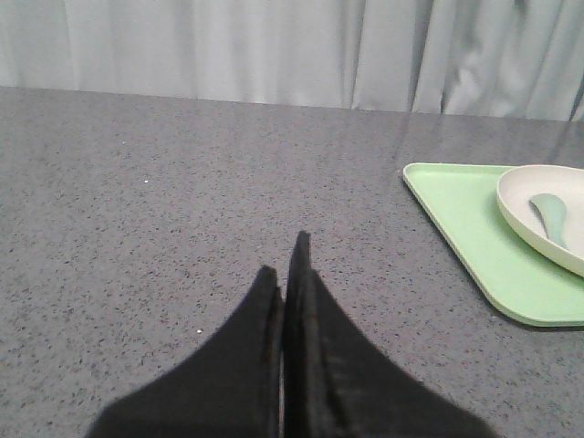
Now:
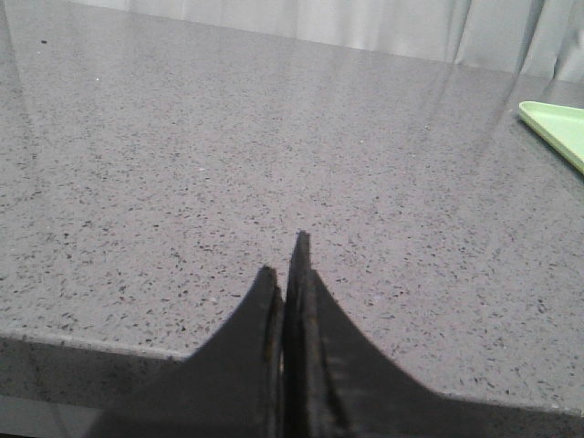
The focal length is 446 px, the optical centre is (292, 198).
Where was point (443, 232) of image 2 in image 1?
hidden
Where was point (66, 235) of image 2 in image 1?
out of view
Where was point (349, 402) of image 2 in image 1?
on the gripper
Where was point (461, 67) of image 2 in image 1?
[357, 111]
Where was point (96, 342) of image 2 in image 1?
out of view
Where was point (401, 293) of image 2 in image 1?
out of view
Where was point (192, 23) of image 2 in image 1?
[86, 93]
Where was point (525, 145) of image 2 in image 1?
[406, 220]
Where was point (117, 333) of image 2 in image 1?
out of view
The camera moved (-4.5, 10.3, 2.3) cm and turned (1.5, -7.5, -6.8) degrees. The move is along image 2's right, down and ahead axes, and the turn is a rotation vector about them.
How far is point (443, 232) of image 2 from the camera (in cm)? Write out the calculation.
In image 1: hidden, so can't triangulate
Depth ~ 27.2 cm
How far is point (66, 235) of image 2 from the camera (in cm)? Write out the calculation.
In image 1: out of view, so can't triangulate
Depth ~ 22.2 cm
